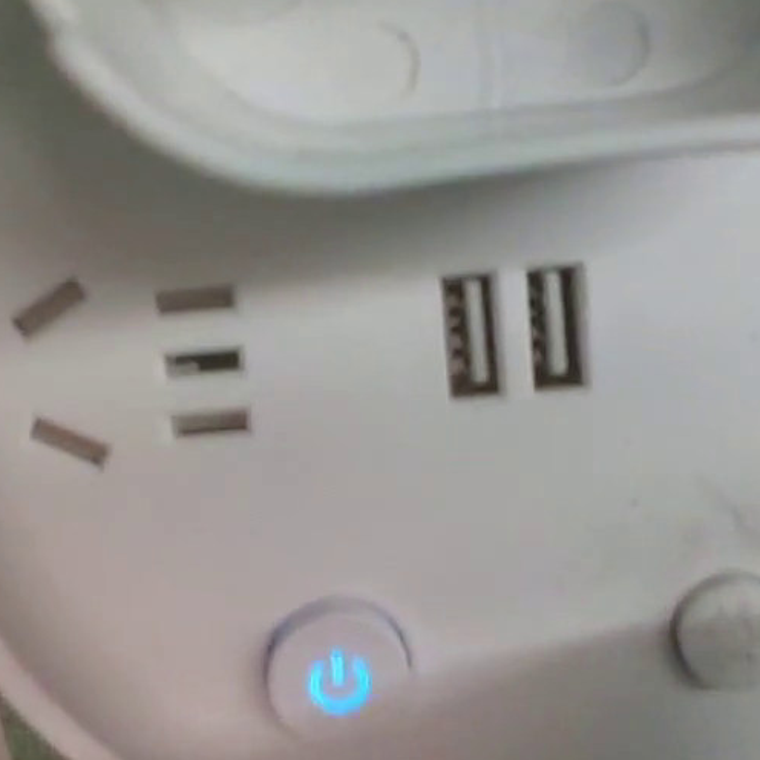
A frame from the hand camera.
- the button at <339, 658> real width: 15 millimetres.
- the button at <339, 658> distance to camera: 144 millimetres.
